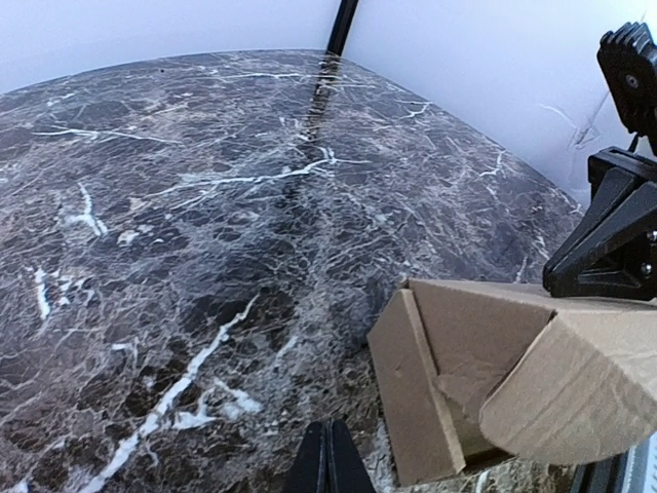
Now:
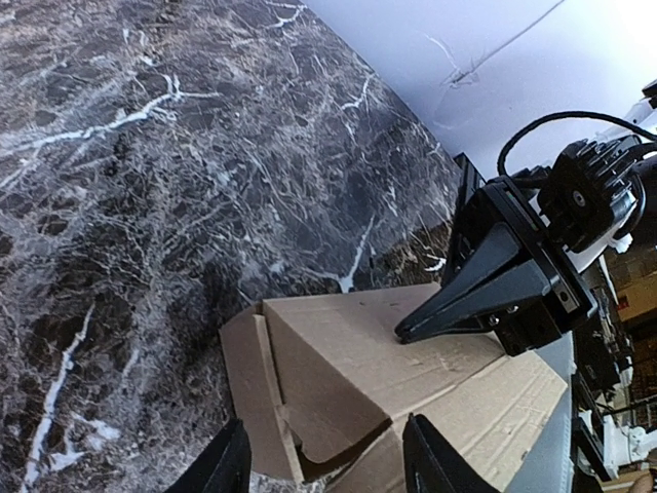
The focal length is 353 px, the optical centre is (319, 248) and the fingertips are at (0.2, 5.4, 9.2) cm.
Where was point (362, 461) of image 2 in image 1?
[526, 360]
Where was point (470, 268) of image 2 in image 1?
[595, 205]
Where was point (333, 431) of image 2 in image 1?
[496, 376]
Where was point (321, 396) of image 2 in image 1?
[479, 341]
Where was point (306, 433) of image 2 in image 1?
[466, 395]
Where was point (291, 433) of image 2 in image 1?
[449, 410]
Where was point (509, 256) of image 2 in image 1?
[627, 184]
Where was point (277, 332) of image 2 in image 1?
[425, 299]
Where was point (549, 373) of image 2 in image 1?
out of view
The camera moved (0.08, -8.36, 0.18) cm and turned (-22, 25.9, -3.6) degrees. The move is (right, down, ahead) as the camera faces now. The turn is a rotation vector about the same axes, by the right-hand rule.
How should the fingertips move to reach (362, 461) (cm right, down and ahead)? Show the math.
Match in image 1: (526, 360)
Lens distortion: significant, but it mostly cancels in the depth
Corrected for the turn = (526, 360) rotated by (22, -25.9, 3.6) degrees = (339, 220)
Parallax in y = 220 - 461 = -241 px
Pixels from centre = 220 - 248 = -28 px
Depth = (focal length × move down - pixels from centre × move ahead) / parallax = (353 × (-8.36) - (-28) × 0.18) / (-241) = (-2951.08 - (-5.04)) / (-241) = -2946.04 / (-241) = 12.2 cm
Right of the camera ≈ 1.7 cm
Down from the camera ≈ 8.5 cm
Offset = (right, down, depth) - fingertips = (1.7, 8.5, 12.2) - (0.2, 5.4, 9.2) = (1.5, 3.1, 3.0) cm
Between the fingers? no
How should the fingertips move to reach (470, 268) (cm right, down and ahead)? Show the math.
Match in image 1: (595, 205)
Lens distortion: significant, but it mostly cancels in the depth
Corrected for the turn = (595, 205) rotated by (22, -25.9, 3.6) degrees = (415, 89)
Parallax in y = 89 - 268 = -179 px
Pixels from centre = 89 - 248 = -159 px
Depth = (focal length × move down - pixels from centre × move ahead) / parallax = (353 × (-8.36) - (-159) × 0.18) / (-179) = (-2951.08 - (-28.62)) / (-179) = -2922.46 / (-179) = 16.3 cm
Right of the camera ≈ 7.4 cm
Down from the camera ≈ 1.0 cm
Offset = (right, down, depth) - fingertips = (7.4, 1.0, 16.3) - (0.2, 5.4, 9.2) = (7.2, -4.4, 7.1) cm
Between the fingers? no
